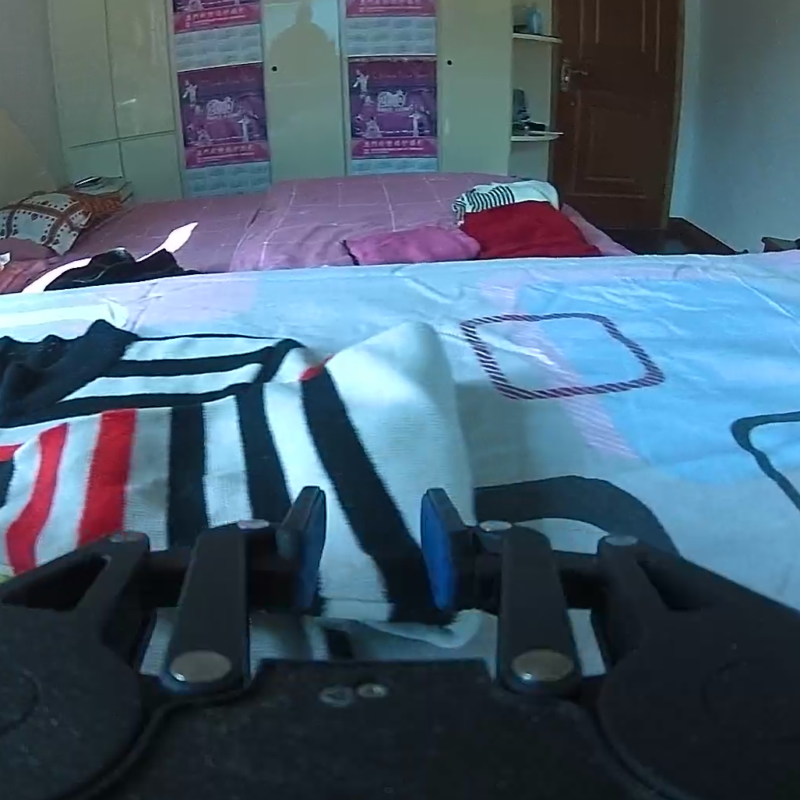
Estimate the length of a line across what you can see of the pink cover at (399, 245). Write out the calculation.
True span ≈ 26.4 cm
Edge pixels: (348, 248), (474, 241)
Span in the image = √((474 − 348)² + (248 − 241)²) = 126 px
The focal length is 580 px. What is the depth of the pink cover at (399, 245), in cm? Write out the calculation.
Distance from the camera = focal length × true span ÷ span in the image = 580 × 26.4 ÷ 126 = 121.5 cm
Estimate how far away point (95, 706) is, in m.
0.047
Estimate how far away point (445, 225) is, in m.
1.414
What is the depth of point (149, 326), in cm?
41.2
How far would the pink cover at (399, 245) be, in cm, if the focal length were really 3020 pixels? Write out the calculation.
Distance from the camera = focal length × true span ÷ span in the image = 3020 × 26.4 ÷ 126 = 632.8 cm
